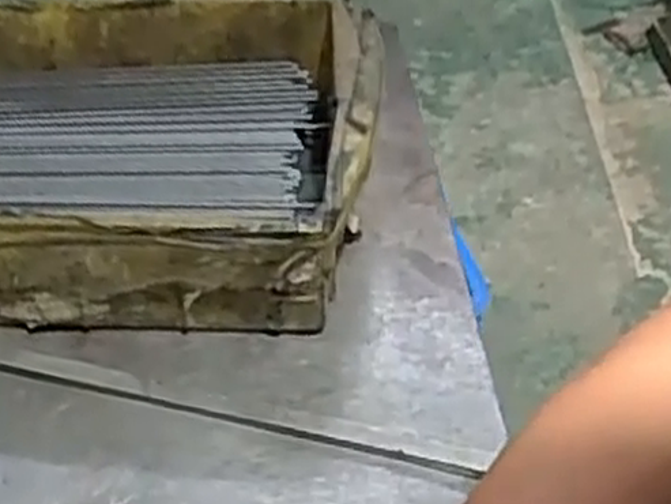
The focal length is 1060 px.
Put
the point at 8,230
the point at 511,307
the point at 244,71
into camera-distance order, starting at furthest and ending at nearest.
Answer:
the point at 511,307, the point at 244,71, the point at 8,230

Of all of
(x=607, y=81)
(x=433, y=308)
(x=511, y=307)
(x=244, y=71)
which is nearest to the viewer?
(x=433, y=308)

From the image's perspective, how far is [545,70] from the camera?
175.1 cm

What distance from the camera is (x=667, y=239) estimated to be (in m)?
1.462

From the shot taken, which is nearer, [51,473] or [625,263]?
[51,473]

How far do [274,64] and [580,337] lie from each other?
891mm

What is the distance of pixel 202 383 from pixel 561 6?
1532mm

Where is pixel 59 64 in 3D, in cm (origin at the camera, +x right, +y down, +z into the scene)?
(-15.3, -10.4, 57.8)

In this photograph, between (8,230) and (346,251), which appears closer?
(8,230)

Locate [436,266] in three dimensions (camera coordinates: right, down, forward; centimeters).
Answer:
(4.9, 0.7, 52.3)

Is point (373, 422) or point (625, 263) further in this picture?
point (625, 263)

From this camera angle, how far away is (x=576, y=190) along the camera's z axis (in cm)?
157.6

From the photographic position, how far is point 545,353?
134.8 cm

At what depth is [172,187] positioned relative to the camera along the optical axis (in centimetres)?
51.7

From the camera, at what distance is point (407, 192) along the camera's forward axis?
0.555m

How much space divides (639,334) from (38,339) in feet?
0.873

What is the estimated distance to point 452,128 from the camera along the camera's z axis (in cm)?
163.3

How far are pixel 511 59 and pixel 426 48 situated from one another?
16.3cm

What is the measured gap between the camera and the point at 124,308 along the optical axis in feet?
1.577

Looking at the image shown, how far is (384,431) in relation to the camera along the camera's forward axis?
45.2 centimetres

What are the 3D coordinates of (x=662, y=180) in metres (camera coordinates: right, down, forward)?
(0.457, -0.101, 1.522)

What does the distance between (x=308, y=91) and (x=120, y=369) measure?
18.5cm

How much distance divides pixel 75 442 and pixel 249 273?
0.342ft
